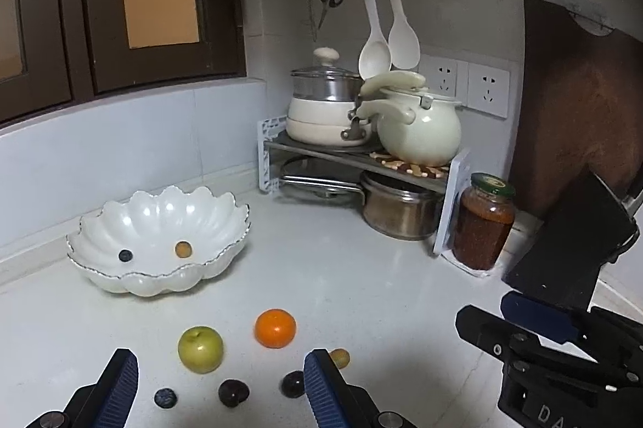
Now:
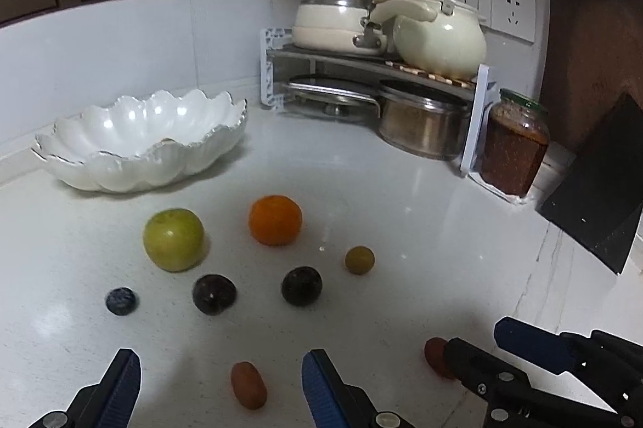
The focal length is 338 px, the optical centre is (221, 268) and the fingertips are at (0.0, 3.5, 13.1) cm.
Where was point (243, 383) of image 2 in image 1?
out of view
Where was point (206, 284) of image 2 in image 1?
[228, 386]
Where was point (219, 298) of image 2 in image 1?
[238, 397]
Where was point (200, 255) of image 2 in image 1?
[220, 360]
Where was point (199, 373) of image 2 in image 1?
out of view
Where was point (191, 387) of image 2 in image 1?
out of view
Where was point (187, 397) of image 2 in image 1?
out of view
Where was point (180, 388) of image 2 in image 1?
out of view
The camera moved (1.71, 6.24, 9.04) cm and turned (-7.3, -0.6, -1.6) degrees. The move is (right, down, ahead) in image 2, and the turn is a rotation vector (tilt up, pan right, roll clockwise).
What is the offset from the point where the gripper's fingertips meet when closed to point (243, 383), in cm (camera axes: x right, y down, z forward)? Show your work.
In image 1: out of view, so can't triangulate
Estimated depth ≈ 17.5 cm
Right of the camera ≈ 1.2 cm
Down from the camera ≈ 6.2 cm
Offset = (right, down, depth) − fingertips = (1.2, 6.2, 17.5) − (0.0, 3.5, 13.1) = (1.2, 2.7, 4.4) cm
If I closed now, would that point be between the fingertips? no
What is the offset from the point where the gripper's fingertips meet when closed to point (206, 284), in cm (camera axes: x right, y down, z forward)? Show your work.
In image 1: (228, 386)
Lens distortion: too large to triangulate
Estimated depth ≈ 22.2 cm
Right of the camera = (x − centre x) × depth ÷ focal length = (206 − 221) × 22.2 ÷ 338 = -1.0 cm
Down from the camera = (y − centre y) × depth ÷ focal length = (284 − 268) × 22.2 ÷ 338 = 1.1 cm
Offset = (right, down, depth) − fingertips = (-1.0, 1.1, 22.2) − (0.0, 3.5, 13.1) = (-1.0, -2.4, 9.1) cm
If I closed now, would that point be between the fingertips? no
